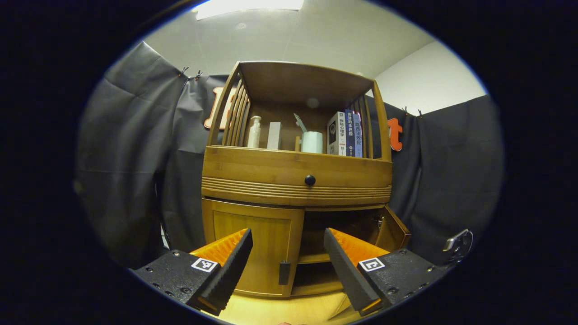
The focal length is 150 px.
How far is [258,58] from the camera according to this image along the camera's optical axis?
4.763ft

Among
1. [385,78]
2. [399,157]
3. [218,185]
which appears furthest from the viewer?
[385,78]

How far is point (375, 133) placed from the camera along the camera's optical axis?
2.452ft

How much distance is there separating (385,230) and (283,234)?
310 mm

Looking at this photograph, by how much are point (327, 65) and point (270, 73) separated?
1548 millimetres

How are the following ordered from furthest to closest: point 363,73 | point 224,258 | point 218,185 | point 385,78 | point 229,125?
point 363,73, point 385,78, point 229,125, point 218,185, point 224,258

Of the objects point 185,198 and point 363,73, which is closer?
point 185,198

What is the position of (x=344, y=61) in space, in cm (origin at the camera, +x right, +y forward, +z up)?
(72.9, 131.1, 150.7)

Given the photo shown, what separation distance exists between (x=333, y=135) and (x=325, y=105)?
230 millimetres

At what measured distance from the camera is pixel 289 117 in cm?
75.7

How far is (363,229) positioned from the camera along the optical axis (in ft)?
1.475

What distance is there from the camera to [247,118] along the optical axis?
2.400ft

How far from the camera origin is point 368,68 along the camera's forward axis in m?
1.293

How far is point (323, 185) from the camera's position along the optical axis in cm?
34.5

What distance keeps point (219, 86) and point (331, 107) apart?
2.415 ft

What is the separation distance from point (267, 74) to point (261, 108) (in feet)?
0.865

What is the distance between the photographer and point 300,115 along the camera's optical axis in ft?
2.502

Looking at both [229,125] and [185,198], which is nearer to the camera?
[229,125]

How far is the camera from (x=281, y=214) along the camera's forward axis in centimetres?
34.3

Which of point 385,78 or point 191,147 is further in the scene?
point 385,78

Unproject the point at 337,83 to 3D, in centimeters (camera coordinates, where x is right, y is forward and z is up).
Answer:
(22.3, 52.9, 41.3)

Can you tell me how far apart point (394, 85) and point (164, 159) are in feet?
7.207

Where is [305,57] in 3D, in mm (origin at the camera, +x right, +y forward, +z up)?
(227, 1372, 1574)
